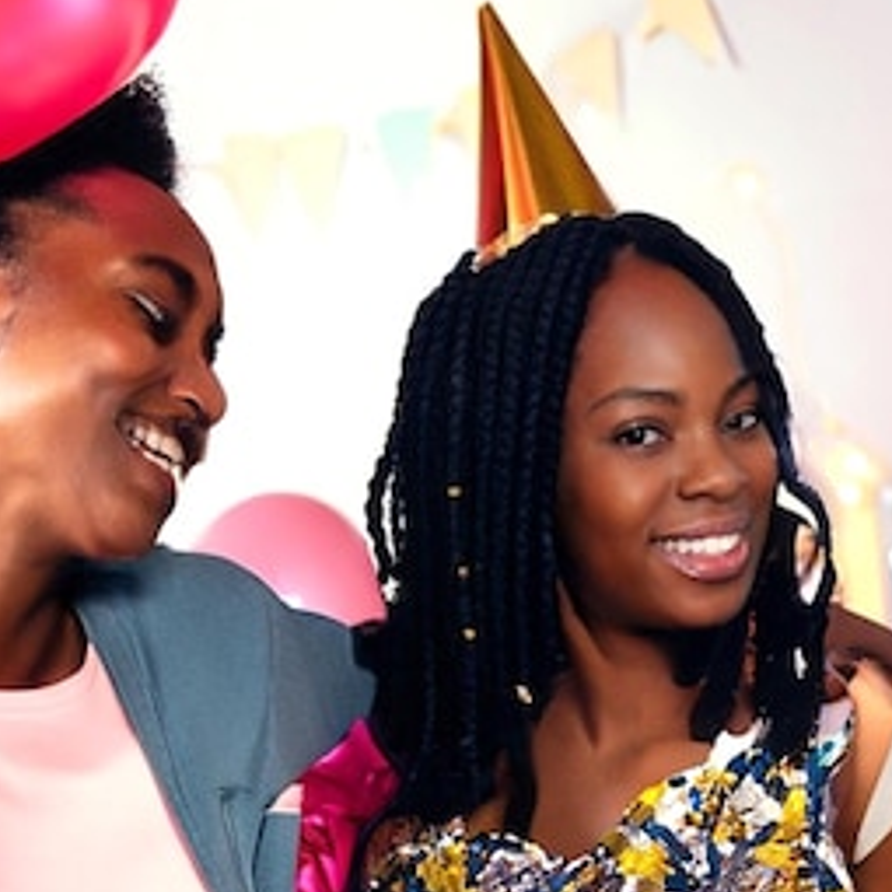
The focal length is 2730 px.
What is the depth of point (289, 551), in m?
2.891
